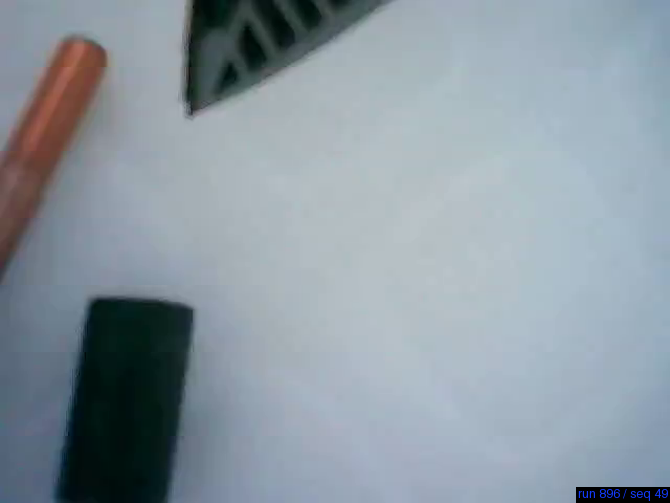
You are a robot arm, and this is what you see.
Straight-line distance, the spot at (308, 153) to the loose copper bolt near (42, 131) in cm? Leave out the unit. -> 10.2
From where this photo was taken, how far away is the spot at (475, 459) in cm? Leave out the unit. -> 22.2
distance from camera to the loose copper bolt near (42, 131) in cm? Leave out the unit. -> 18.0
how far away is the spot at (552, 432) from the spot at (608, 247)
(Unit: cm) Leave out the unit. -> 8.9
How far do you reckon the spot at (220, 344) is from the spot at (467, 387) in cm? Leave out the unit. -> 11.5
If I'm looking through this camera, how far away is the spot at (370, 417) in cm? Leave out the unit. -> 21.9
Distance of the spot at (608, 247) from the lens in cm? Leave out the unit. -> 21.2
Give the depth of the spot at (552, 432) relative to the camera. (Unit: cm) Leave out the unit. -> 22.1
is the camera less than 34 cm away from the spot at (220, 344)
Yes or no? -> yes
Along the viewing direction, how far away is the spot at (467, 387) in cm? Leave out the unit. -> 21.8
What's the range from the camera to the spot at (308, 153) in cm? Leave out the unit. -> 20.5
